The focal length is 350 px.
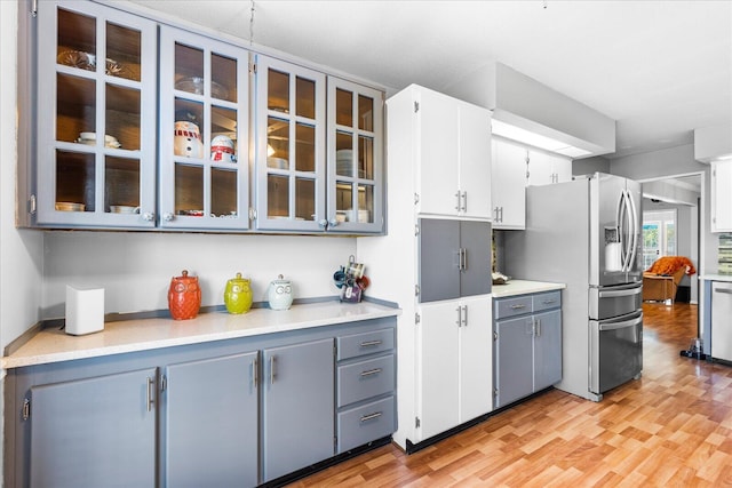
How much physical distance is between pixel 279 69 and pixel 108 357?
1.66 m

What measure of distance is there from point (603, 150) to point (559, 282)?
1.61m

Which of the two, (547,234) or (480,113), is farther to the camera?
(547,234)

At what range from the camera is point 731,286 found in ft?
11.9

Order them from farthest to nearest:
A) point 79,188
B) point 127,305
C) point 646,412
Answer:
point 646,412 → point 127,305 → point 79,188

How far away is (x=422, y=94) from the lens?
2178 mm

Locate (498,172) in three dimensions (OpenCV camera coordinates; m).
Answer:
(1.17, -0.64, 3.10)

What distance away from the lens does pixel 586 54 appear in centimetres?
248

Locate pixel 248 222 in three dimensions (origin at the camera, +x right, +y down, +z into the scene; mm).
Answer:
(-639, -118, 1908)

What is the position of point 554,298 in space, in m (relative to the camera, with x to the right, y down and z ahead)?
(1.62, 0.47, 3.02)

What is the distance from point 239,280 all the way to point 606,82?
10.7ft

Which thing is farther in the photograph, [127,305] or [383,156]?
[383,156]

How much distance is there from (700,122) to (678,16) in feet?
7.75

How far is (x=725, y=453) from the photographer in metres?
2.17

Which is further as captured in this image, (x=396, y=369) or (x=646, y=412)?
(x=646, y=412)

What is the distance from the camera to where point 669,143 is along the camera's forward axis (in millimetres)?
4379

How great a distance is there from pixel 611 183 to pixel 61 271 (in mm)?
3832

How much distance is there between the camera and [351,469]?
6.58 ft

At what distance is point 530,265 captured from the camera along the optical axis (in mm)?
3332

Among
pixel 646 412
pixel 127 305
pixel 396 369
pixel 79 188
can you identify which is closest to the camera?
pixel 79 188

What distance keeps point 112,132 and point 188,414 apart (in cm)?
133

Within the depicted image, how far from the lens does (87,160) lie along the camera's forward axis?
1526mm

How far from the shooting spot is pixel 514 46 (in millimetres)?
2375
